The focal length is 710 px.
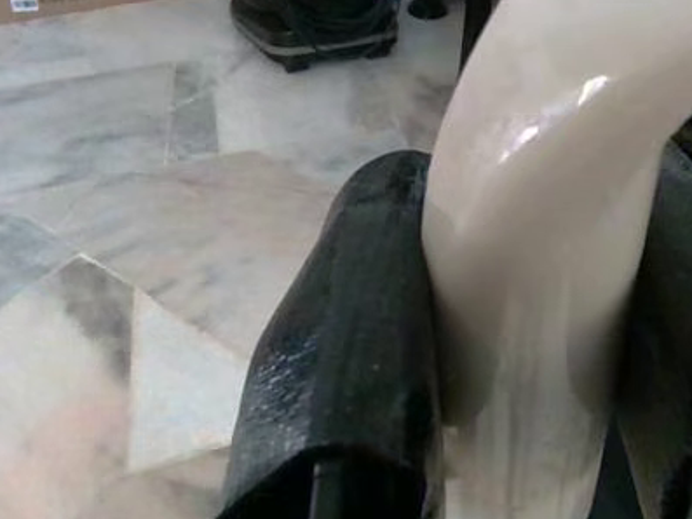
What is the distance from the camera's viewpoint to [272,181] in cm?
113.1

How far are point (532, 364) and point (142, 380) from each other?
89.4 centimetres

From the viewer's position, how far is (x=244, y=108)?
1254 mm

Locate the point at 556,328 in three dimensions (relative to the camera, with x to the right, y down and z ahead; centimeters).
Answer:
(1.9, 0.6, 6.4)

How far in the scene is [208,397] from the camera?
89.2 centimetres

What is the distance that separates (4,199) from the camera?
112.4cm

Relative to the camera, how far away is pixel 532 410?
7.4 centimetres

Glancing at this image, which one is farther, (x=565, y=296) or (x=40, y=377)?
(x=40, y=377)

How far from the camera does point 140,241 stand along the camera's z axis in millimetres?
1057

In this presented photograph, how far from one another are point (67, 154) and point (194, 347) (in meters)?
0.460

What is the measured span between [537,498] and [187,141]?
3.837 feet

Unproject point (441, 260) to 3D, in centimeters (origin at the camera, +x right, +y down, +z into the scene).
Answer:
(0.9, 0.0, 6.4)

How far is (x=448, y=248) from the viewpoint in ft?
0.205

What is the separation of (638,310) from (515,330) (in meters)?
0.012

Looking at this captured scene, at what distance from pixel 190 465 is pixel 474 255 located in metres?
0.835

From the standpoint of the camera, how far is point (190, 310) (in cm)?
97.3

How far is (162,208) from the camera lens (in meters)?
1.101

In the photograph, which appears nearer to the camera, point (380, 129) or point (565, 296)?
point (565, 296)

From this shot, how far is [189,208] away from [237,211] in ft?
0.245

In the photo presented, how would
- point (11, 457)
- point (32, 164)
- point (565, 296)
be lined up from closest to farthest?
point (565, 296)
point (11, 457)
point (32, 164)

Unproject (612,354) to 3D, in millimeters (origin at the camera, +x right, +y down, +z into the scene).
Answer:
(27, 10, 70)

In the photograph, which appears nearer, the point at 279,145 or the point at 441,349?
the point at 441,349

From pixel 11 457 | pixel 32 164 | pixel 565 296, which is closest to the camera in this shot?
pixel 565 296
